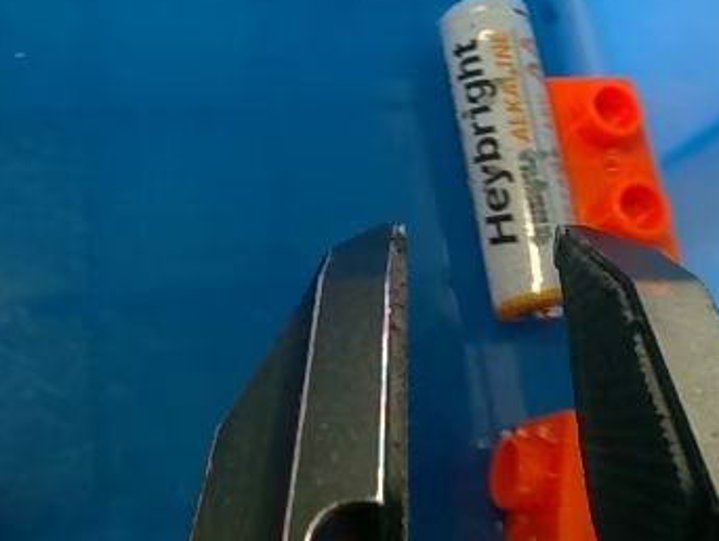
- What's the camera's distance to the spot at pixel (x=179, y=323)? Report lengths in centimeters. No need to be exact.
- 11 cm
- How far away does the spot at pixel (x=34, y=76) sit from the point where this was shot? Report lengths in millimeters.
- 116 mm
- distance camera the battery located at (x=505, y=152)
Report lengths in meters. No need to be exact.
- 0.13 m
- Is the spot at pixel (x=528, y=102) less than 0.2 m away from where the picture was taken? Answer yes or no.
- yes
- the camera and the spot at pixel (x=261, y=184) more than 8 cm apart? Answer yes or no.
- yes
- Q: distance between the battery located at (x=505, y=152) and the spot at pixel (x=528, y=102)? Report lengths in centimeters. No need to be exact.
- 1 cm
